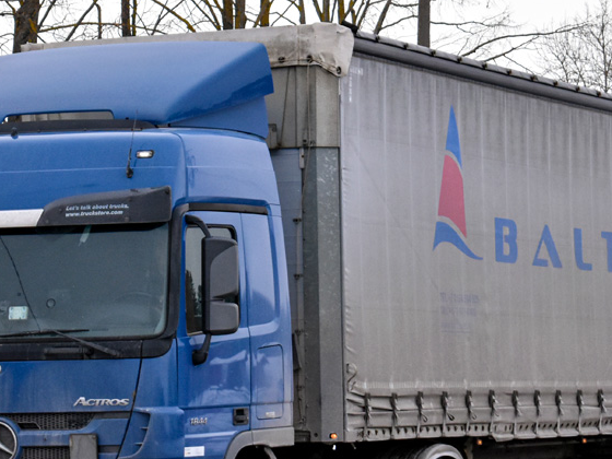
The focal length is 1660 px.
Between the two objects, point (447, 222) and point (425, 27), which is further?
point (425, 27)

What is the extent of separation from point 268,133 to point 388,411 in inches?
83.5

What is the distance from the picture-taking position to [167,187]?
31.7ft

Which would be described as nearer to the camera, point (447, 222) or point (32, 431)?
point (32, 431)

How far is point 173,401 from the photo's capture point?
945cm

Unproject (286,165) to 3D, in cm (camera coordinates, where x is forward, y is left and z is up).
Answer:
(1110, 13, 43)

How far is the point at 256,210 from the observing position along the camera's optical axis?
1042 cm

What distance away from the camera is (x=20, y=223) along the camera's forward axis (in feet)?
31.7

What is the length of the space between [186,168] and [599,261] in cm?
598

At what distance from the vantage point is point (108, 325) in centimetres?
952

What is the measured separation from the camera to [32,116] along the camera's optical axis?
1058 centimetres

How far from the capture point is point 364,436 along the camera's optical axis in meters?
11.2

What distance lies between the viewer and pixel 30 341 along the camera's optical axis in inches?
375

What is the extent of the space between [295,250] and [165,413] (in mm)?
2021

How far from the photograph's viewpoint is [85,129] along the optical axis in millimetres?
10234

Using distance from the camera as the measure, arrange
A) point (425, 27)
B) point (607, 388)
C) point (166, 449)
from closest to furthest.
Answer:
point (166, 449), point (607, 388), point (425, 27)

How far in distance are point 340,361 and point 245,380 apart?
43.7 inches

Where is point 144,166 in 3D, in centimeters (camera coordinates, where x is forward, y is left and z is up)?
(974, 95, 37)

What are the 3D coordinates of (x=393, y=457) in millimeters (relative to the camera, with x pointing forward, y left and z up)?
(11918, -631, -1634)

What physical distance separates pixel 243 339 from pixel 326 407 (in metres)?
1.18

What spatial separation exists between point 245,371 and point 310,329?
41.2 inches

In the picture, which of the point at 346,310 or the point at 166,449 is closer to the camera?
the point at 166,449

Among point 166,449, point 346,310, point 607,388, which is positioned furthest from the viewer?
point 607,388
